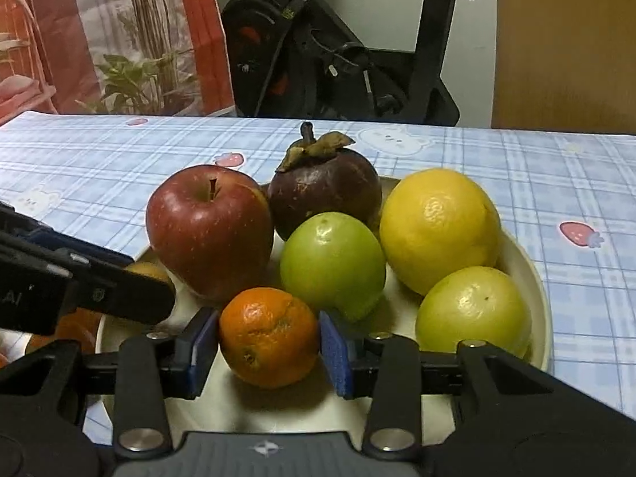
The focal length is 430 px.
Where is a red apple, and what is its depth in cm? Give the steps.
Location: (206, 217)
Edge pixels: (159, 258), (267, 203)
Span in pixels = √((267 − 159)² + (258 − 203)²) = 121 px
Actual span ≈ 5.5 cm
Distance from the camera = focal length × actual span ÷ span in pixels = 430 × 5.5 ÷ 121 = 19.5 cm
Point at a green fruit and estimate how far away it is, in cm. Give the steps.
Location: (334, 267)
Edge pixels: (292, 234), (380, 296)
Span in pixels = √((380 − 292)² + (296 − 234)²) = 108 px
Actual span ≈ 4.4 cm
Distance from the camera = focal length × actual span ÷ span in pixels = 430 × 4.4 ÷ 108 = 17.5 cm
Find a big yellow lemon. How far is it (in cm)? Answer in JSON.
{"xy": [439, 223], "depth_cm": 16.1}
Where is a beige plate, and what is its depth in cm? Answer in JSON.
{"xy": [229, 403], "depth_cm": 16.2}
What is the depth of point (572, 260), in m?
0.19
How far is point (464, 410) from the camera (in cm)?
6.9
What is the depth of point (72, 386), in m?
0.07
